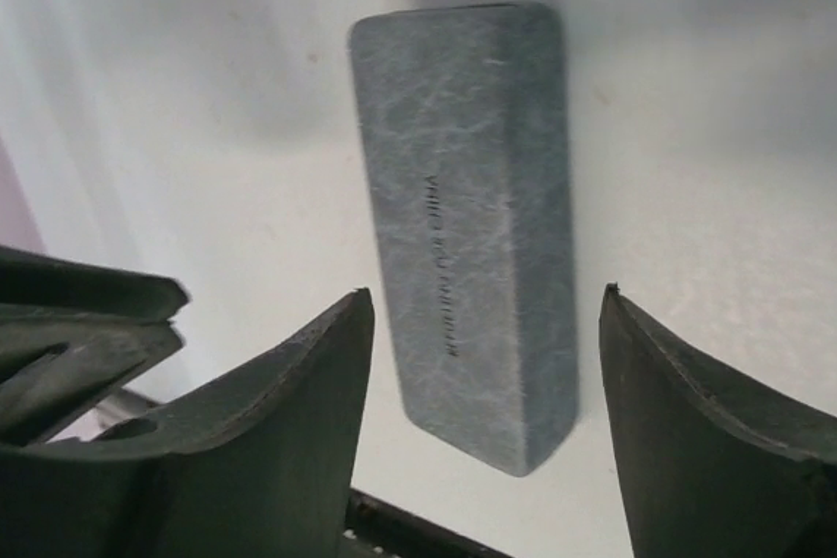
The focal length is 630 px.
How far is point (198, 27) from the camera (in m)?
0.33
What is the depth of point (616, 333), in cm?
12.8
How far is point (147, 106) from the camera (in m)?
0.40
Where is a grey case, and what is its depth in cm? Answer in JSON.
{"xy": [457, 69], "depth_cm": 18.0}
